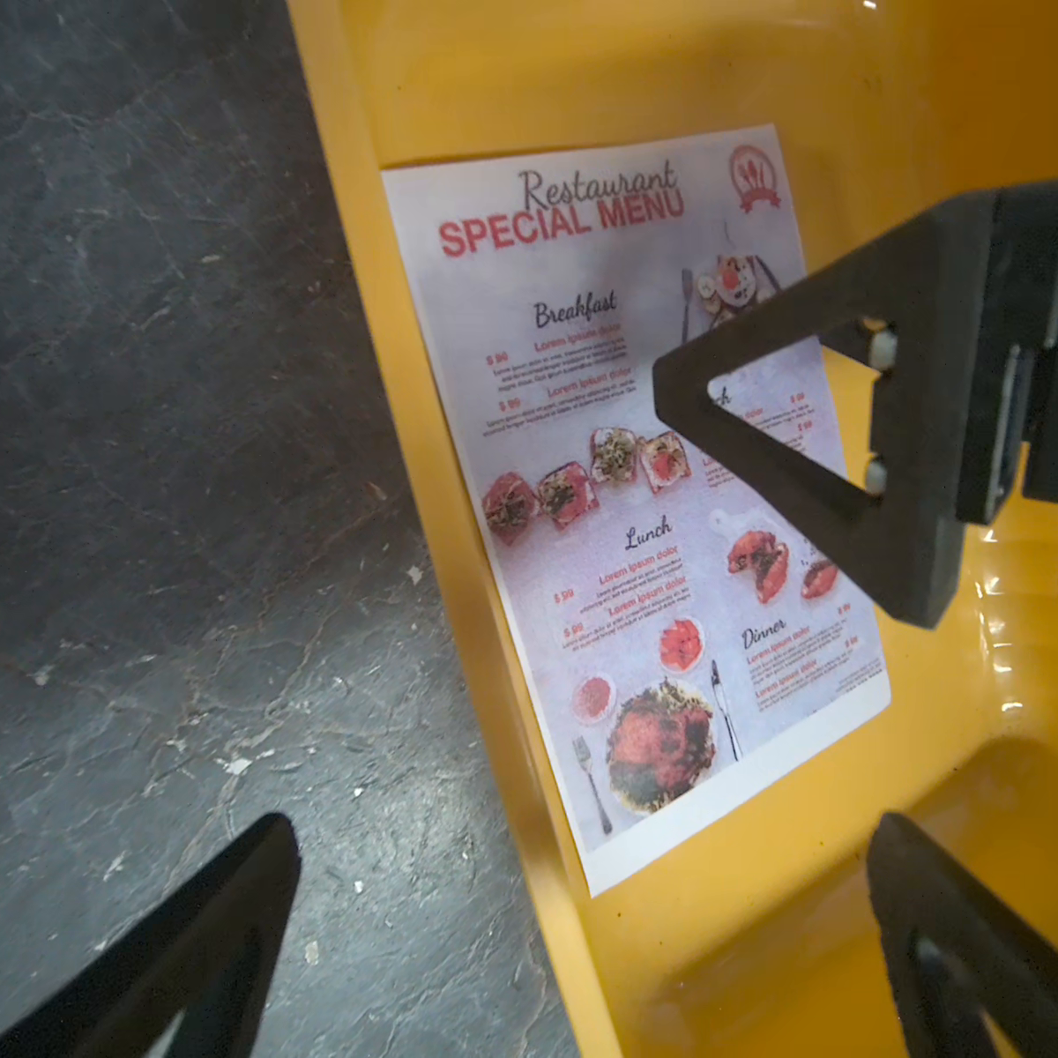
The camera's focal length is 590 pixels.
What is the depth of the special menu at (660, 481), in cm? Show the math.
Physical size ≈ 21.4 cm
Opposite edges: (578, 150), (741, 802)
Size in pixels = √((741 − 578)² + (802 − 150)²) = 672 px
Depth = focal length × physical size / size in pixels = 590 × 21.4 / 672 = 18.8 cm
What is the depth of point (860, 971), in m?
0.207
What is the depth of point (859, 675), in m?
0.234
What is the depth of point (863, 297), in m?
0.103
